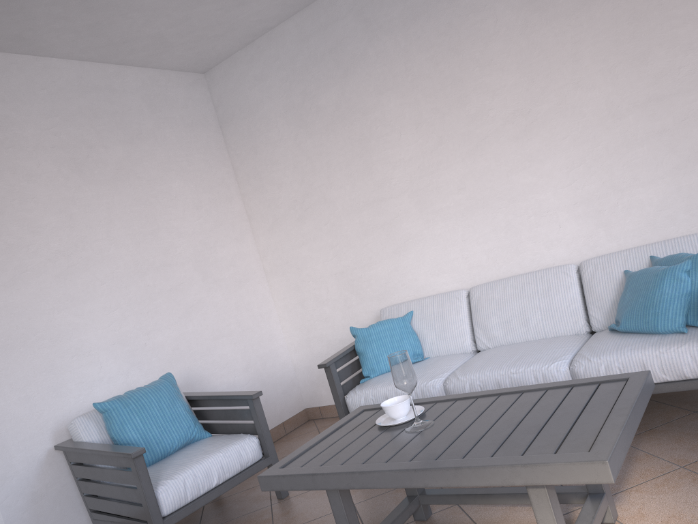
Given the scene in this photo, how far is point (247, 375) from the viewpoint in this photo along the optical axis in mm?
4447

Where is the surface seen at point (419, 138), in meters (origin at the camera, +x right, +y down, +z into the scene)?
(0.45, -0.79, 3.89)

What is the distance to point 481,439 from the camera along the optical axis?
1922 mm

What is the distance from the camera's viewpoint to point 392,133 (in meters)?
3.99

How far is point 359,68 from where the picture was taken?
405 centimetres

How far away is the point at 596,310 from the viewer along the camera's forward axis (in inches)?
125

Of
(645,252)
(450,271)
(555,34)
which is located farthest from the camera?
(450,271)

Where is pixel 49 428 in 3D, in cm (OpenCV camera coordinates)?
(-162, 90, 326)

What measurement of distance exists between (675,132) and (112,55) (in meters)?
3.45

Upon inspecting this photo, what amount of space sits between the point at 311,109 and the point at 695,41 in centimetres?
239

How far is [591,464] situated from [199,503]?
203 centimetres

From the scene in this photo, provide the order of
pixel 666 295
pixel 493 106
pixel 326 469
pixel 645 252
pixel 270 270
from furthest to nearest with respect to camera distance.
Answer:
pixel 270 270
pixel 493 106
pixel 645 252
pixel 666 295
pixel 326 469

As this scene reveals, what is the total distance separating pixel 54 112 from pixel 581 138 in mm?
3140

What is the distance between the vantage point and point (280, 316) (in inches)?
190

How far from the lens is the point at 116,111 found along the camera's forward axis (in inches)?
161

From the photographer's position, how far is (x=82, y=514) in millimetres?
3295

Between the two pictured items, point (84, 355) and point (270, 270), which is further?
point (270, 270)

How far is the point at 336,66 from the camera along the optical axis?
4143 mm

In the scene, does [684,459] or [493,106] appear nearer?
[684,459]

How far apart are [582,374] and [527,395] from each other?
66 cm

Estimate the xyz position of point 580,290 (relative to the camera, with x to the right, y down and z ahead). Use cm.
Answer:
(126, 15, 328)

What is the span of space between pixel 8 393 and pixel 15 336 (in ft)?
0.99

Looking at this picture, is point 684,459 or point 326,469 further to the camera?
point 684,459
